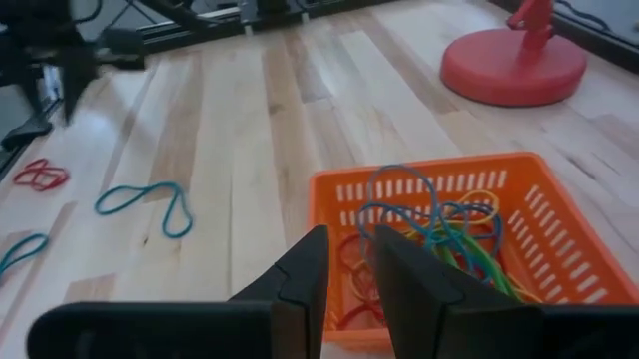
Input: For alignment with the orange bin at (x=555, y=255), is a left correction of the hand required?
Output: No
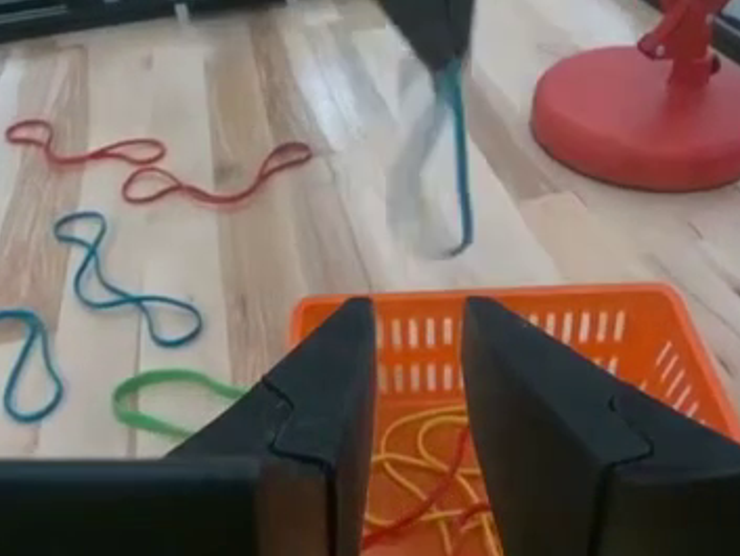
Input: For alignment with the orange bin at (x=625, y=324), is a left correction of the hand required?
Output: No
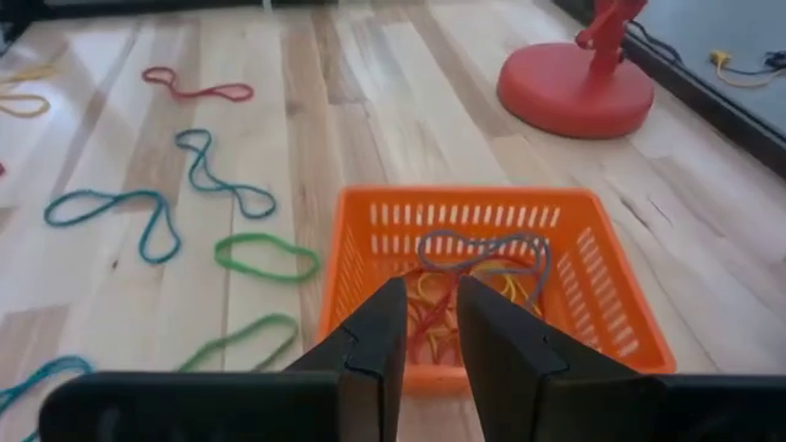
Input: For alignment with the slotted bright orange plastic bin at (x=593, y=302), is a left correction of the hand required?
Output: No
